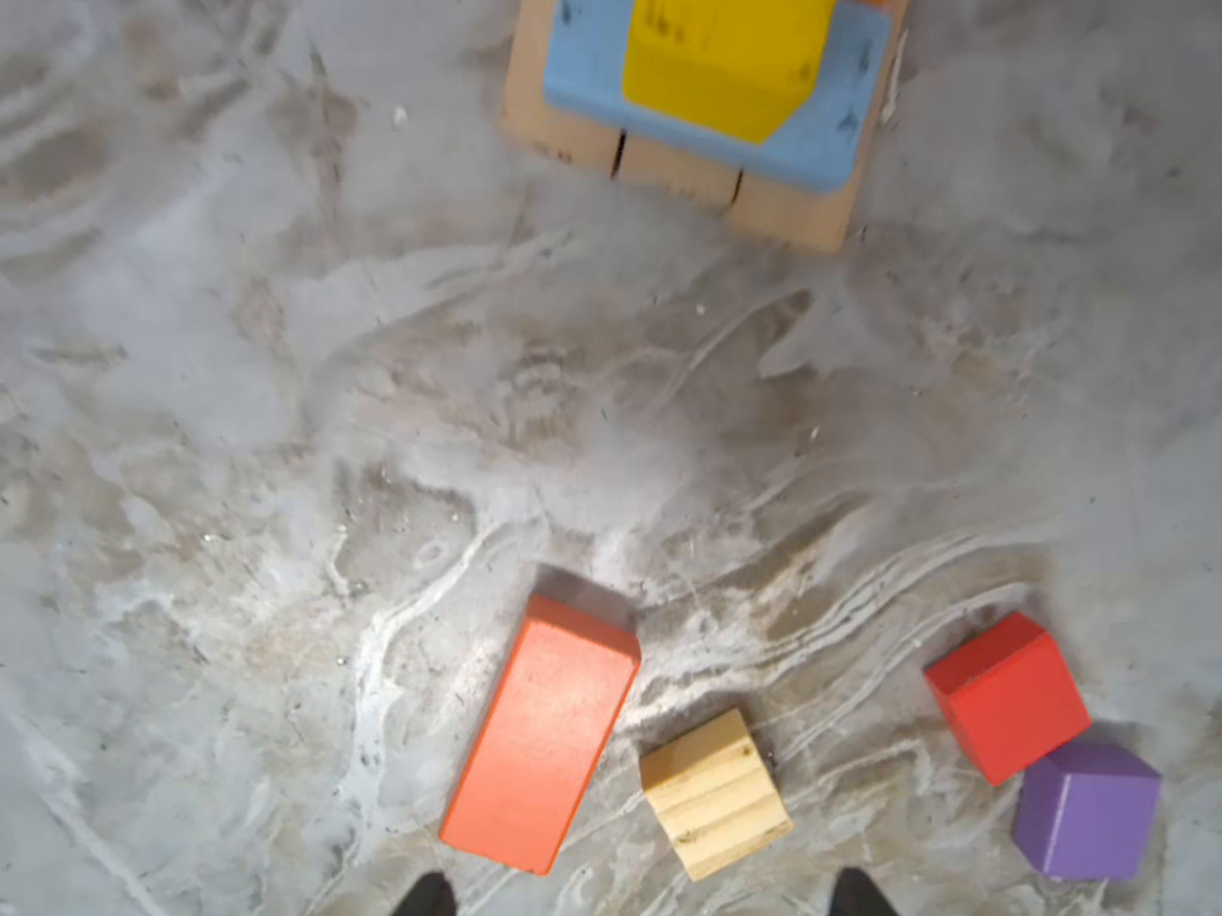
**Question:** Moving the red cube @ (1007, 694) toward the tan cube @ (714, 794): is that a move to the left or to the right in this view?
**Answer:** left

**Question:** Does the tan cube @ (714, 794) measure over 2 centimeters across? Return a boolean.
**Answer:** true

**Question:** To get the purple cube @ (1084, 809) over to the tan cube @ (714, 794), would it have to go right or left in the image?
**Answer:** left

**Question:** Is the red cube @ (1007, 694) thinner than 2 centimeters across? Return a boolean.
**Answer:** false

